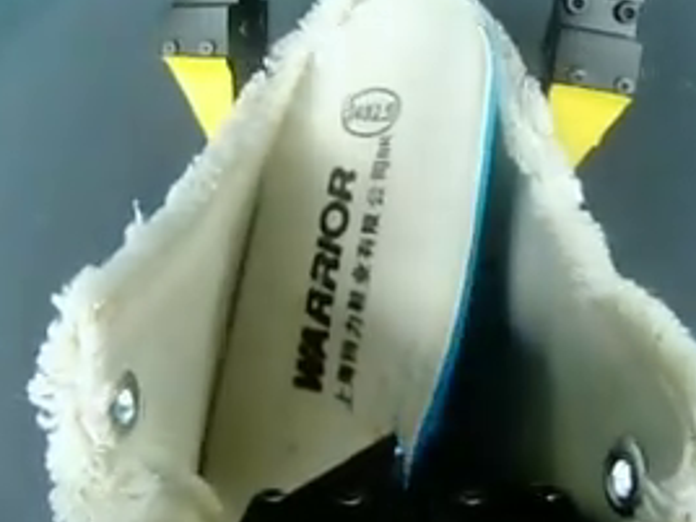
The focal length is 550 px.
**Looking from the camera, how much further away is the surface at x=32, y=40 than the surface at x=349, y=3?
a: 0.09 m b: 0.20 m**
a

**Which is farther out, the surface at x=647, y=455 or the surface at x=227, y=6?
a: the surface at x=647, y=455 b: the surface at x=227, y=6**
b

**Camera-to-surface at x=562, y=245 range?
a: 0.17 m b: 0.09 m**
b

**Guess how far the surface at x=6, y=489 is from the lens.
a: 0.16 m b: 0.09 m**
a

